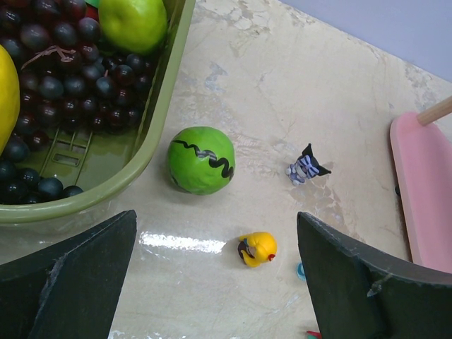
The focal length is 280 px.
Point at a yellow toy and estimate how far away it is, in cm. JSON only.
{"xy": [258, 246], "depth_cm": 30.7}
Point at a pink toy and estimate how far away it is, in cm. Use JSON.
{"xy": [421, 148], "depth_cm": 54.9}
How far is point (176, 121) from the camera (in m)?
0.383
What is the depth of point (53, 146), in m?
0.283
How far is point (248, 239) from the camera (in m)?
0.323
